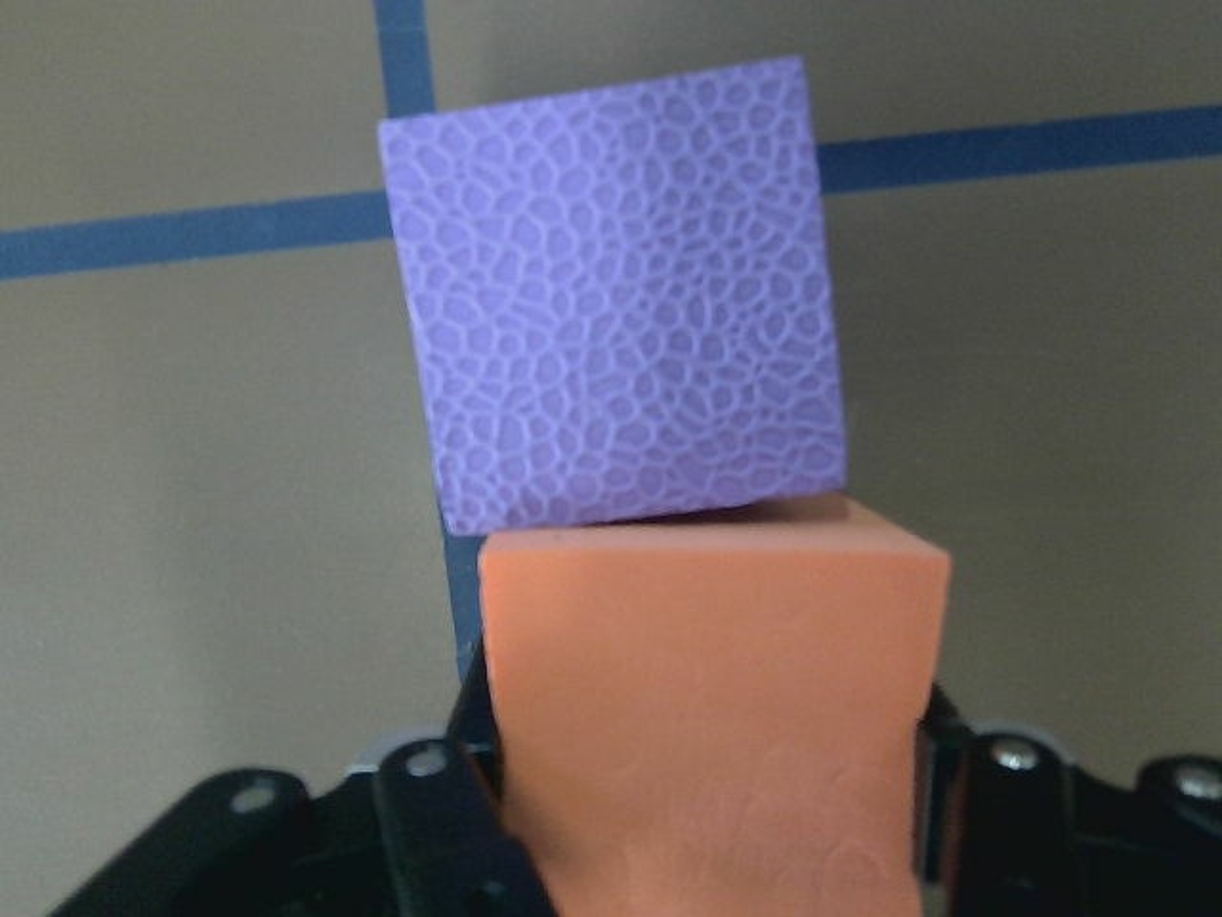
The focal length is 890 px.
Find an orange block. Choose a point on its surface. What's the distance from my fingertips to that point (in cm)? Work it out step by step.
Where the fingertips would meet: at (691, 672), depth ≈ 15.9 cm
Orange block: at (711, 726), depth ≈ 11.9 cm
Ahead = object depth - fingertip depth = 11.9 - 15.9 = -4.0 cm
Right of the fingertips ≈ 0.0 cm
Down from the fingertips ≈ -0.2 cm
Distance = √(ahead² + right² + down²) = √((-4.0)² + 0.0² + (-0.2)²) = 4.0 cm
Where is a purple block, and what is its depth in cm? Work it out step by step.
Position in the image: (611, 314)
Edges: (589, 92), (650, 514)
Size in pixels = √((650 - 589)² + (514 - 92)²) = 426 px
Physical size ≈ 5.5 cm
Distance from the camera = focal length · physical size / size in pixels = 890 · 5.5 / 426 = 11.5 cm
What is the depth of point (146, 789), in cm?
21.0
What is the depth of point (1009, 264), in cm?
18.6
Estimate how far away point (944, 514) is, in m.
0.195
